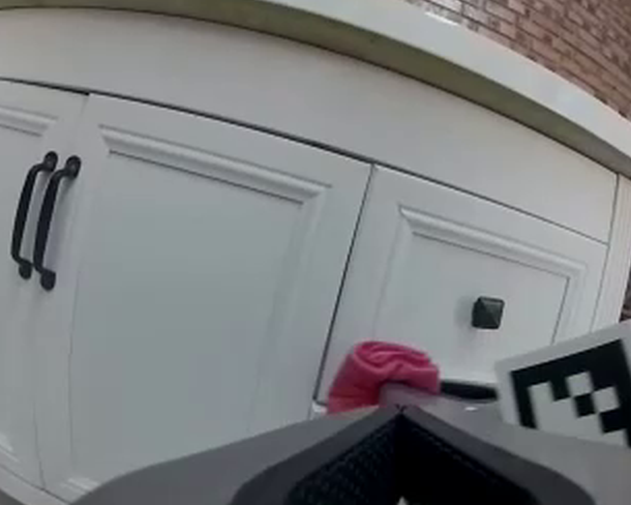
the point at (584, 112) or the point at (588, 67) in front: The point at (584, 112).
the cloth depth value: 8 inches.
the cabinet at pixel (183, 284) depth: 11 inches.
